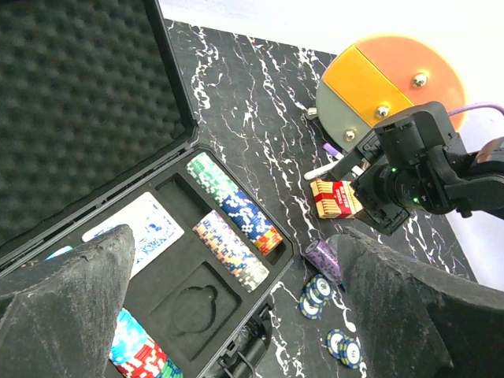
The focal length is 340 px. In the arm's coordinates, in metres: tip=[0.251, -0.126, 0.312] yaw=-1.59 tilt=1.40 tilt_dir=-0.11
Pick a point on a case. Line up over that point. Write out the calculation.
Case: pixel (57, 127)
Spot straight below the gripper: (118, 322)
Gap right in the picture: about -0.105 m
Gap up in the picture: about 0.173 m
Picture right, in the arm's axes = (cos(yaw), sin(yaw)) = (cos(-1.59), sin(-1.59)) = (-0.019, -1.000)
Picture up, in the arm's axes = (-sin(yaw), cos(yaw)) = (1.000, -0.019)
Move = gap right * picture right + gap up * picture up = -0.105 * (-0.019, -1.000) + 0.173 * (1.000, -0.019) = (0.175, 0.102) m
Goal = tip + move = (0.251, -0.126) + (0.175, 0.102) = (0.426, -0.024) m
Distance to move = sqrt(0.175^2 + 0.102^2) = 0.203 m
Already lined up (within 0.02 m)? 0.203 >= 0.02, so no
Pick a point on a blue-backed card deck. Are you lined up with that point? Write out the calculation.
Blue-backed card deck: pixel (157, 230)
Spot straight below the gripper: (118, 322)
Gap right in the picture: about 0.017 m
Gap up in the picture: about 0.092 m
Picture right, in the arm's axes = (cos(yaw), sin(yaw)) = (cos(-1.59), sin(-1.59)) = (-0.019, -1.000)
Picture up, in the arm's axes = (-sin(yaw), cos(yaw)) = (1.000, -0.019)
Move = gap right * picture right + gap up * picture up = 0.017 * (-0.019, -1.000) + 0.092 * (1.000, -0.019) = (0.092, -0.019) m
Goal = tip + move = (0.251, -0.126) + (0.092, -0.019) = (0.343, -0.145) m
Distance to move = sqrt(0.092^2 + (-0.019)^2) = 0.094 m
Lined up (within 0.02 m)? 0.094 >= 0.02, so no
